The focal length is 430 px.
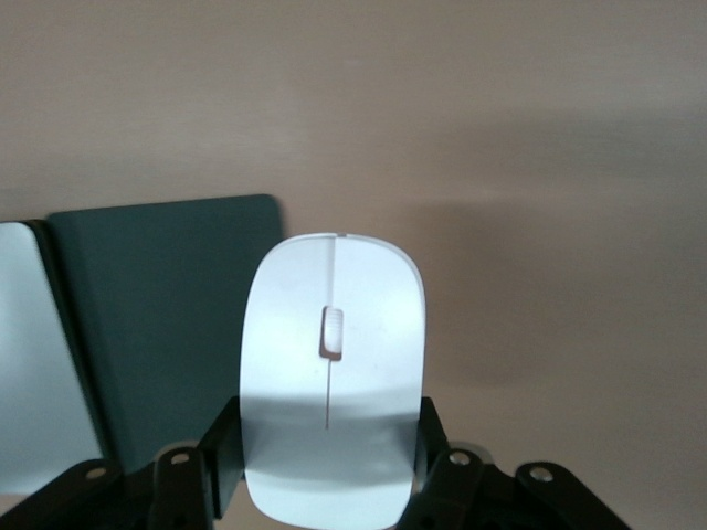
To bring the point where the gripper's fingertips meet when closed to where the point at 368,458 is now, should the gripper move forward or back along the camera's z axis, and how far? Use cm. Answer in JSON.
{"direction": "back", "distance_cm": 2.9}

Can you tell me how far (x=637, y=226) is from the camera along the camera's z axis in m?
0.24

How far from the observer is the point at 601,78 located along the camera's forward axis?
222mm

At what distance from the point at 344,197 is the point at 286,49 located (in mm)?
87

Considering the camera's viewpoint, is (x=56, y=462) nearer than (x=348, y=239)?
No

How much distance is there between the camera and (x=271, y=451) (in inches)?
5.41

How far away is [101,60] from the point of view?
0.25 metres

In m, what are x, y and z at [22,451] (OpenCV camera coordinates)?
(-0.256, 0.139, 0.325)

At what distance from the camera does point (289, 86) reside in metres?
0.24

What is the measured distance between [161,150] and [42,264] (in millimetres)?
112

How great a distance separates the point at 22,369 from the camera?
30.1 cm

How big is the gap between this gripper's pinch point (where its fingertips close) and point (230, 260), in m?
0.14

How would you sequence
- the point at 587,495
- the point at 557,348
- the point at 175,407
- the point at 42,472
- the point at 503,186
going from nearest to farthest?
1. the point at 587,495
2. the point at 503,186
3. the point at 557,348
4. the point at 175,407
5. the point at 42,472

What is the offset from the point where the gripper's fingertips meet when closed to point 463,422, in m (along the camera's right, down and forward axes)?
(0.082, 0.040, 0.123)

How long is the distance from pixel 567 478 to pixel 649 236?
191mm

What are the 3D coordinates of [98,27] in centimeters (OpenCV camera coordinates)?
(-14.7, -13.9, 24.2)

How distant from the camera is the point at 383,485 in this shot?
138 millimetres

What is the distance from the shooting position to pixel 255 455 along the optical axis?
13.9cm

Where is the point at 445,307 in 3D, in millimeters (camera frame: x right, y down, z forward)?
(55, 23, 266)

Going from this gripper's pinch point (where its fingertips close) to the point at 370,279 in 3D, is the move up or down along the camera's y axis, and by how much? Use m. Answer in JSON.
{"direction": "up", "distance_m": 0.059}

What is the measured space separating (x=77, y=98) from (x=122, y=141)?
0.115ft

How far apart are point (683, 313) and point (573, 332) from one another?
0.204 ft

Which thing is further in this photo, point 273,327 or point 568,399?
point 568,399

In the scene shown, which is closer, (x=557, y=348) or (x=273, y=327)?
(x=273, y=327)

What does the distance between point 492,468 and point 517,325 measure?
0.522 ft

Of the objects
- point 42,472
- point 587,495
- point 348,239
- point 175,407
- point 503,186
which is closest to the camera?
point 587,495

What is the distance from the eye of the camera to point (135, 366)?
11.82 inches
